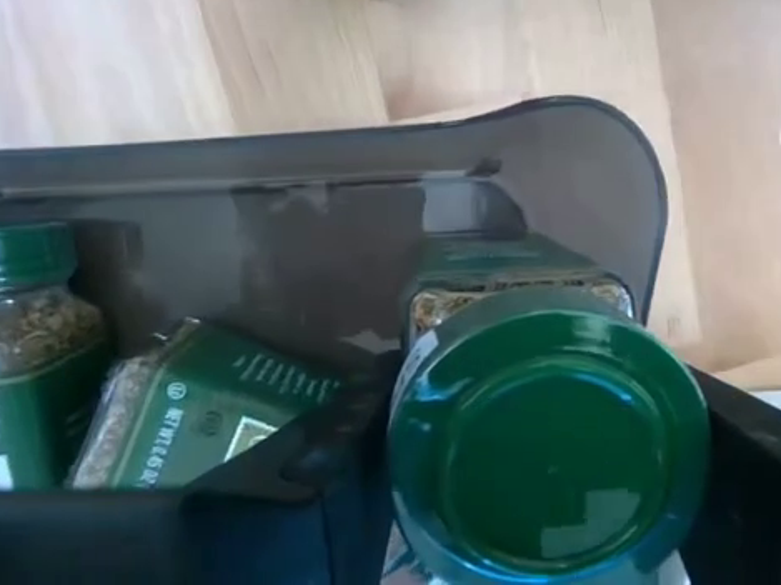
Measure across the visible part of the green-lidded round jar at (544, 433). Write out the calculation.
True span ≈ 4.4 cm
Opposite edges: (388, 433), (708, 433)
Span in pixels = 708 − 388 = 320 px
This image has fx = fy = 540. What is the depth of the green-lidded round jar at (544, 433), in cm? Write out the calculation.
Distance = focal length × true span ÷ span in pixels = 540 × 4.4 ÷ 320 = 7.4 cm
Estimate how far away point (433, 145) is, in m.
0.171
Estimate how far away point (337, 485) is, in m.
0.061
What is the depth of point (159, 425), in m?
0.130
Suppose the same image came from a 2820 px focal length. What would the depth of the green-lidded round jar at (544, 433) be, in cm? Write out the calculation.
Distance = focal length × true span ÷ span in pixels = 2820 × 4.4 ÷ 320 = 38.8 cm
